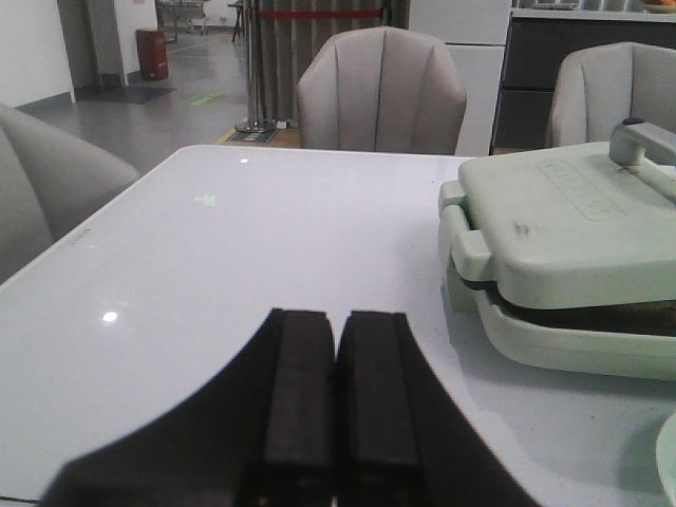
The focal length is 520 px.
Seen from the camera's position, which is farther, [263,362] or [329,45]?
[329,45]

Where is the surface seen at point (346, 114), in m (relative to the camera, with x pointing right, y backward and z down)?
(0.025, -1.578, -0.351)

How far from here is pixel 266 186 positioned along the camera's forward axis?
75.3 centimetres

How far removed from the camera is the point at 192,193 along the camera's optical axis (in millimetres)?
719

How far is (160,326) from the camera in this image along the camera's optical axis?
17.04 inches

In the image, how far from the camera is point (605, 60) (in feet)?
4.180

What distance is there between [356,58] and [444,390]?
61.21 inches

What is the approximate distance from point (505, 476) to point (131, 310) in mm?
436

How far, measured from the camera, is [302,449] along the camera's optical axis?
0.243 feet

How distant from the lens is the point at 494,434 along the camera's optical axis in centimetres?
33.4

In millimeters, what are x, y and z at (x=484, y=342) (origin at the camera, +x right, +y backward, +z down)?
(118, -420, 91)

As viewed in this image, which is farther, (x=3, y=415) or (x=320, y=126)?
(x=320, y=126)

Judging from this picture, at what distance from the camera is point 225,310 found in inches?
18.07

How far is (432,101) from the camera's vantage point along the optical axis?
4.901ft

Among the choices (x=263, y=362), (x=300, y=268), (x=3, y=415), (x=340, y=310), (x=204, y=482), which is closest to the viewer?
(x=204, y=482)

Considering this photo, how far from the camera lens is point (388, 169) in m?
0.837

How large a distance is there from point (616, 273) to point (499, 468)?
11.61 inches

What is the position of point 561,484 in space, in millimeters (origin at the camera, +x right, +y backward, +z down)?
(129, -302, 147)

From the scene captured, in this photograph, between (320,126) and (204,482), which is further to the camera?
(320,126)

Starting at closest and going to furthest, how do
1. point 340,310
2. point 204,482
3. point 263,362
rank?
point 204,482
point 263,362
point 340,310

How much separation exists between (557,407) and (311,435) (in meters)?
0.332

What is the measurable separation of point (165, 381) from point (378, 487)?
0.338 m

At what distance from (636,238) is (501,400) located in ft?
0.463
